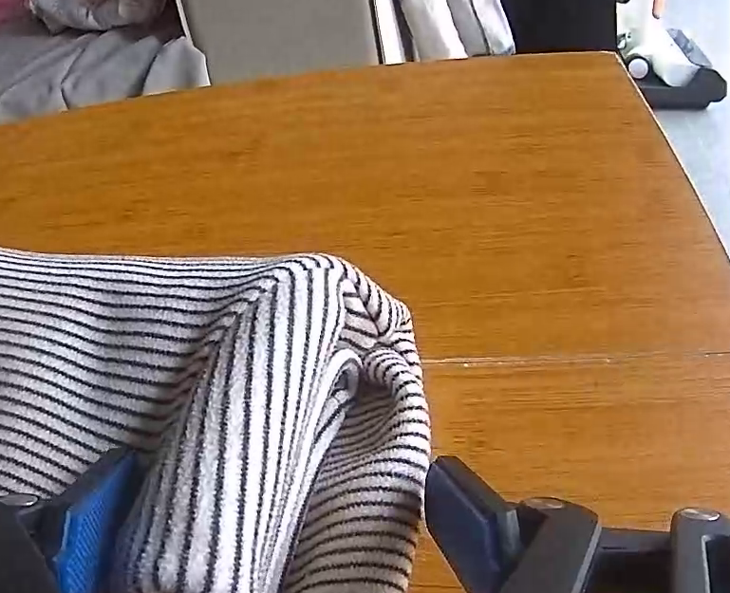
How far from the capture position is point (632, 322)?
0.719 feet

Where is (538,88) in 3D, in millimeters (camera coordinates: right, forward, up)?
(98, 373, 114)

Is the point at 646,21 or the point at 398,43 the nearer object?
the point at 398,43

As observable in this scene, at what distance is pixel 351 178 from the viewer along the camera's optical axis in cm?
31.5

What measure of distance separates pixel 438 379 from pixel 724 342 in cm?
9.4

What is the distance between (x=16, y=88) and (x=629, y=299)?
2.977 ft

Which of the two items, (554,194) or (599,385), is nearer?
(599,385)

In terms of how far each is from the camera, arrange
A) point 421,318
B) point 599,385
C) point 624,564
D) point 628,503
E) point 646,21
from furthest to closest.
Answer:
point 646,21 > point 421,318 > point 599,385 > point 628,503 > point 624,564

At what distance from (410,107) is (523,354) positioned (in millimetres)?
197

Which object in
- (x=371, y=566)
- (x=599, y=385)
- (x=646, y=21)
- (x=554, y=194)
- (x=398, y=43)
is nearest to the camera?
(x=371, y=566)

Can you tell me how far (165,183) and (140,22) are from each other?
658 mm

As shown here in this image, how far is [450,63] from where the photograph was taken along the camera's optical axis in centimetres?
41.6

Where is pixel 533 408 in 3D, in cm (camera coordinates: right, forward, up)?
(4.9, 19.7, -3.2)

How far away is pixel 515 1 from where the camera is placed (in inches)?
46.58

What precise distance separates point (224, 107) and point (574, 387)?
28.9cm

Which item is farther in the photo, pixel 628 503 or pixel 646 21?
pixel 646 21

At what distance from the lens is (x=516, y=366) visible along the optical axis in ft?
0.692

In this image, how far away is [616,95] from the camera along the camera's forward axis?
356 mm

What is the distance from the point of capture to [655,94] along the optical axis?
4.902 feet

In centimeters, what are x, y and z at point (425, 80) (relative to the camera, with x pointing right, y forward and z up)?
(3.7, 39.8, 12.5)

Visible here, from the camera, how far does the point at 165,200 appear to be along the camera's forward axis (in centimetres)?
32.4

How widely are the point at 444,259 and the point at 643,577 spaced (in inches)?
7.20

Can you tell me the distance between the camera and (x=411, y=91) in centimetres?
38.8
